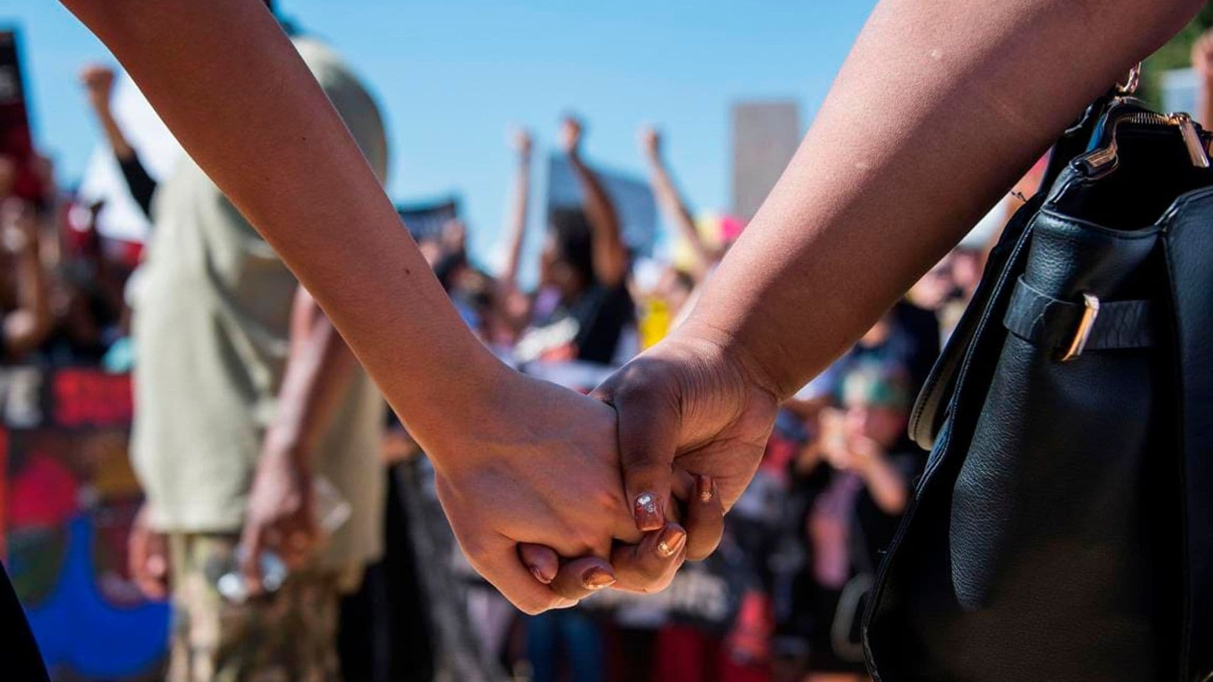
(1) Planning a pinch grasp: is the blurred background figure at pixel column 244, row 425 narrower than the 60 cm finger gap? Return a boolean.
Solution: True
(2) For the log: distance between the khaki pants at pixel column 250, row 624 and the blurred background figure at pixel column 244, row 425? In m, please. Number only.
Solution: 0.345
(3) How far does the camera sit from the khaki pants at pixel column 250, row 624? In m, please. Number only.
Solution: 3.364
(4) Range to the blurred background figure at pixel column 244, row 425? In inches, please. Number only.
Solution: 134.6
